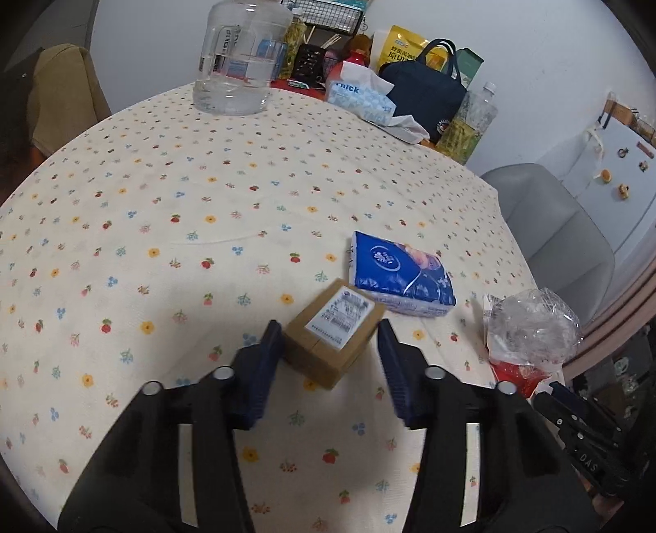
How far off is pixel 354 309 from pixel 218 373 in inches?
2.85

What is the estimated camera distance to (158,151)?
19.3 centimetres

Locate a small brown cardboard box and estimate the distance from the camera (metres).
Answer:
[333, 331], 0.111 metres

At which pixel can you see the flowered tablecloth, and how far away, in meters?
(164, 205), 0.155 meters

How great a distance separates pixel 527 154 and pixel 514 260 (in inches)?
36.70

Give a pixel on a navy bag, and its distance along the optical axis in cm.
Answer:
(426, 94), 47.7 cm

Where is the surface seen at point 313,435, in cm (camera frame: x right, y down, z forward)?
(-0.7, 8.3, 10.0)

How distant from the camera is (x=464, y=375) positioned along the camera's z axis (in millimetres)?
148

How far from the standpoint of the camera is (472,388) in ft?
0.23

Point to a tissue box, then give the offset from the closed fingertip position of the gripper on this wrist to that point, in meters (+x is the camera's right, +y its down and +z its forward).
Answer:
(356, 94), offset (0.057, -0.371, 0.290)

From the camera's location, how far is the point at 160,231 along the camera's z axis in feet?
0.46

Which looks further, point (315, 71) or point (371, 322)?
point (315, 71)

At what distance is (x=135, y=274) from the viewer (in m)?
0.12

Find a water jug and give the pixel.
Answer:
(238, 57)

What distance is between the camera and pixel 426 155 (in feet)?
1.44

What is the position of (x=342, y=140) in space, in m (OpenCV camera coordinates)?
(0.020, -0.176, 0.334)

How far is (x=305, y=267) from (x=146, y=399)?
0.12 meters

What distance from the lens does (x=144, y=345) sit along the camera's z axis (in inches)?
3.79

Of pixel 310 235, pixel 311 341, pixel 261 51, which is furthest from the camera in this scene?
pixel 261 51

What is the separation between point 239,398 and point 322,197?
18.4 cm

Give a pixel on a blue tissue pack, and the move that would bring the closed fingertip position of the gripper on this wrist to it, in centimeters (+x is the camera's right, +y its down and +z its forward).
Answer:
(399, 274), offset (4.6, -2.7, 2.7)

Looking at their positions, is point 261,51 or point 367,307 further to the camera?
point 261,51

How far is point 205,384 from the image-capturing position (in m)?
0.07
